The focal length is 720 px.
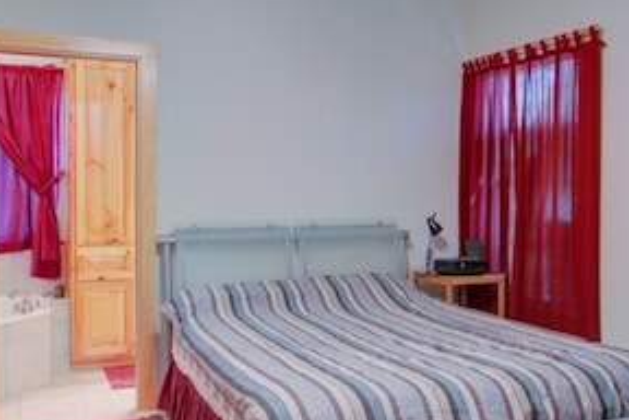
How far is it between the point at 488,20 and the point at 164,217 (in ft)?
8.06

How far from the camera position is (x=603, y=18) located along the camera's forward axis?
380 cm

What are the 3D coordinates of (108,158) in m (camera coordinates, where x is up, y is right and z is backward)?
(0.37, -1.49, -5.28)

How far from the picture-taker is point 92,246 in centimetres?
519

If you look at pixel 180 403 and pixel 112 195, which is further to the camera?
pixel 112 195

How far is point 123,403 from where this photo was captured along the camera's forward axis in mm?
4335

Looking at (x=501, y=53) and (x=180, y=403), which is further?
(x=501, y=53)

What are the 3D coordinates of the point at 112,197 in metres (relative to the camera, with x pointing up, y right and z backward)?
(0.09, -1.46, -5.27)

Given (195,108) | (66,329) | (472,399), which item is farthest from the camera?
(66,329)

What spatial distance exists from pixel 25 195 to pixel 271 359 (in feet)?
11.7

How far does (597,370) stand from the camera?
255cm

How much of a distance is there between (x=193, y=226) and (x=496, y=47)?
7.37ft

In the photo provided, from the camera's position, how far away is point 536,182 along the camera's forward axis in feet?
13.7

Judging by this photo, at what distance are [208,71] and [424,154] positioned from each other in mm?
1542

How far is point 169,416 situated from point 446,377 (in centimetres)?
195

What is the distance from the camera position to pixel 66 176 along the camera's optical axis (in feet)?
18.0

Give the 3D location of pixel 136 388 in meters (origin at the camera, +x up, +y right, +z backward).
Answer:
(-1.05, -1.04, -4.29)

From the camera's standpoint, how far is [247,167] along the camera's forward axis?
438cm

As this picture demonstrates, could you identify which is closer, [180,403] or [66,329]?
[180,403]

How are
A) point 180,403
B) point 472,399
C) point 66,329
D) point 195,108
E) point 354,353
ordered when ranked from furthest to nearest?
point 66,329 → point 195,108 → point 180,403 → point 354,353 → point 472,399

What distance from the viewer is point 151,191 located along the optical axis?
4.16m

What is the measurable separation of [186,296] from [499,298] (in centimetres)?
192

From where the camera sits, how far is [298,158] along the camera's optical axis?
4.50m
